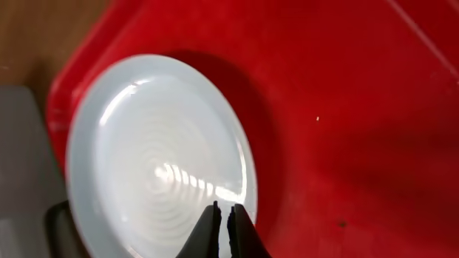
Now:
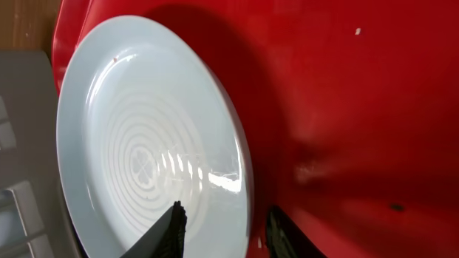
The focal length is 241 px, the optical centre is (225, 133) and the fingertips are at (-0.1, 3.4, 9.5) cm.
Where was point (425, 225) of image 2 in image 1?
[359, 236]
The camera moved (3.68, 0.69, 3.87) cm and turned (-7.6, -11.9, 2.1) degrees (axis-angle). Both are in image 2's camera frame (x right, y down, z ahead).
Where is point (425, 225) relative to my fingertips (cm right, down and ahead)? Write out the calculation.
In image 1: (359, 236)
Lens distortion: small, but the parallax is too slight for a reliable depth
Depth by eye ~ 8.2 cm
Right of the camera = (x - centre x) * depth / focal length = (425 - 225) * 8.2 / 241 = 6.8 cm
Down from the camera = (y - centre y) * depth / focal length = (225 - 133) * 8.2 / 241 = 3.1 cm
Offset = (right, down, depth) - fingertips = (6.8, 3.1, 8.2) - (-0.1, 3.4, 9.5) = (6.9, -0.3, -1.3) cm
Would closing now pinch that exact spot? no
